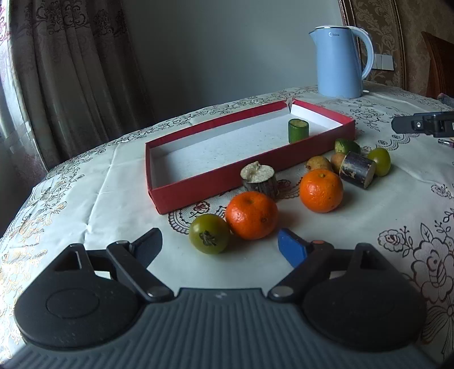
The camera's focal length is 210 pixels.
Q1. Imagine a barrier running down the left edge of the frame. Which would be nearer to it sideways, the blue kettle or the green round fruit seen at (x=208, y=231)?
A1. the green round fruit

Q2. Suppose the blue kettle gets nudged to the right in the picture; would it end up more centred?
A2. no

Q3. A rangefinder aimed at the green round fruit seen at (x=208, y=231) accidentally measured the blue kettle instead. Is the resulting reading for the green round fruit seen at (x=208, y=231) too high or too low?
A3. too high

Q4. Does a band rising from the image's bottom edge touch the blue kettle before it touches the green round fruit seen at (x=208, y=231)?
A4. no

